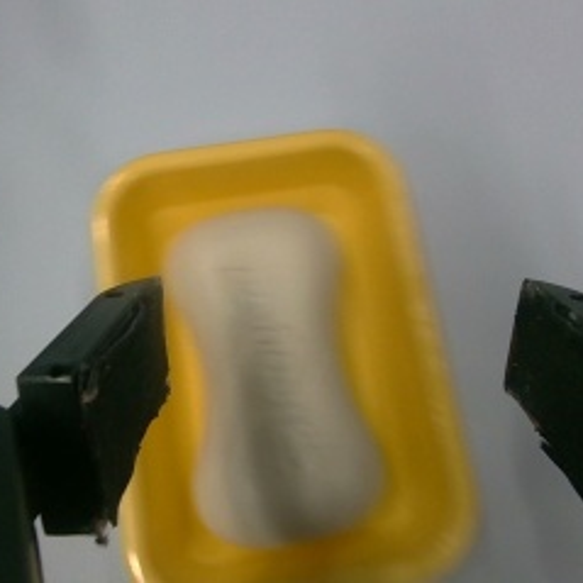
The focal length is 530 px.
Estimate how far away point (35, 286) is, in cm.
18.2
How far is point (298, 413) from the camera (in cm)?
13.6
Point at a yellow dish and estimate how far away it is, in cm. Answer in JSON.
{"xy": [403, 352], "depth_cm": 15.5}
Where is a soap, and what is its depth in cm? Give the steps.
Position in the image: (274, 374)
Endpoints: (233, 212), (301, 539)
Apparent span = sqrt((301 - 233)**2 + (539 - 212)**2) = 334 px
Real span ~ 8.9 cm
Depth = focal length * real span / apparent span = 530 * 8.9 / 334 = 14.1 cm
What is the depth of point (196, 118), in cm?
19.9
